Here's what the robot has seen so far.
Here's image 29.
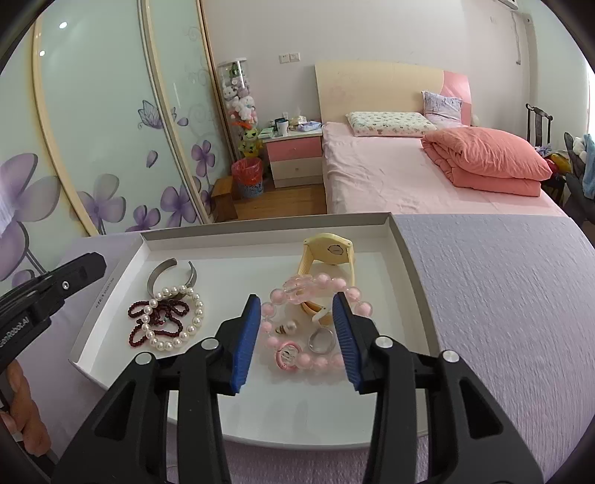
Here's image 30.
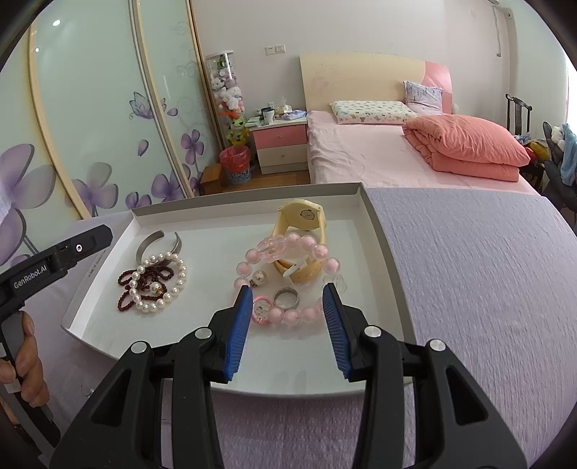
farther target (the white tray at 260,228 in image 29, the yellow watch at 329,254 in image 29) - the white tray
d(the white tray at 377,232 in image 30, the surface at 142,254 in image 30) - 0.276 metres
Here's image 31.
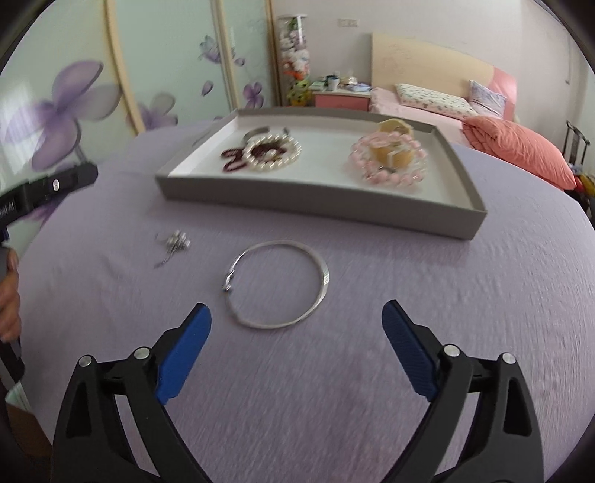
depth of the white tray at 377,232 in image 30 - 0.189 metres
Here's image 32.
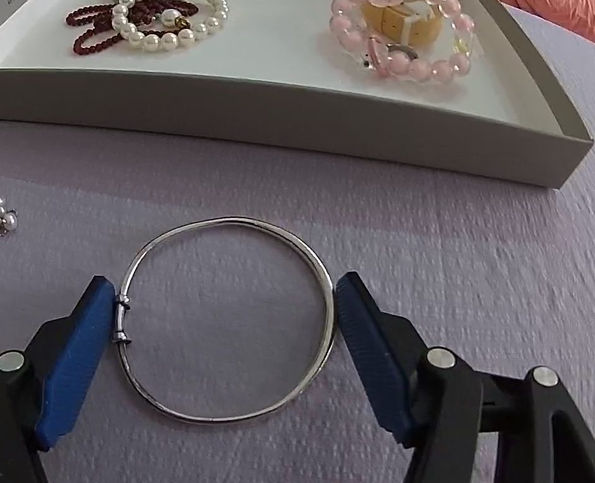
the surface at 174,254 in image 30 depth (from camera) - 0.222 metres
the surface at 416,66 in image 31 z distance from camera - 1.330 metres
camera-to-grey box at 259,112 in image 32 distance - 0.139 metres
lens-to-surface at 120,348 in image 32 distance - 0.110 metres
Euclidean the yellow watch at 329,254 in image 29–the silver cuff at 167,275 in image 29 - 0.193 metres
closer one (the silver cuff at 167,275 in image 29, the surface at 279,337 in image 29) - the surface at 279,337 in image 29
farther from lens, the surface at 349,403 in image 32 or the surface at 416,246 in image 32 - the surface at 416,246 in image 32
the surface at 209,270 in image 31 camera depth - 0.167 metres
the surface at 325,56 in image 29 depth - 1.463 metres
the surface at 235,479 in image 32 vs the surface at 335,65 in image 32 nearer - the surface at 235,479 in image 32
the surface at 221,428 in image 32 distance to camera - 0.105 metres
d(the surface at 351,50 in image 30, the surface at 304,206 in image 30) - 2.068 metres
